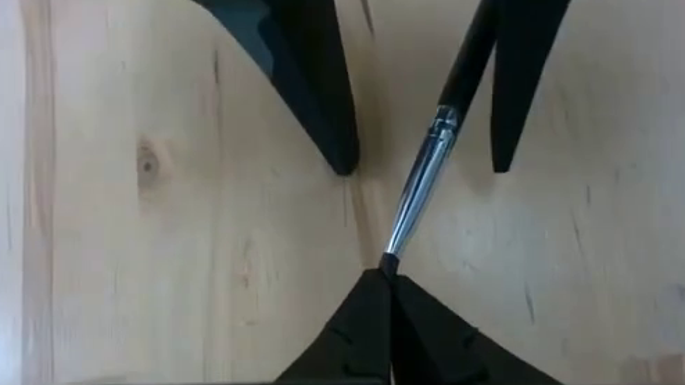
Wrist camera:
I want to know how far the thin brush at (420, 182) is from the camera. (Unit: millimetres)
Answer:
The depth is 118 millimetres.
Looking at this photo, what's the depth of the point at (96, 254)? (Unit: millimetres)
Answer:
I'd estimate 150 millimetres.
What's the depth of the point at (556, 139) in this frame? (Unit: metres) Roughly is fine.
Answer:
It's about 0.14 metres away.
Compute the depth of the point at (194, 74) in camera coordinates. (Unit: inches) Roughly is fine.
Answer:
Maybe 6 inches.
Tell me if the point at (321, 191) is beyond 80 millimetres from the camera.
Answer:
yes
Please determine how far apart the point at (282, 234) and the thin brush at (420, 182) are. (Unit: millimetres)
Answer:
Around 49 millimetres.
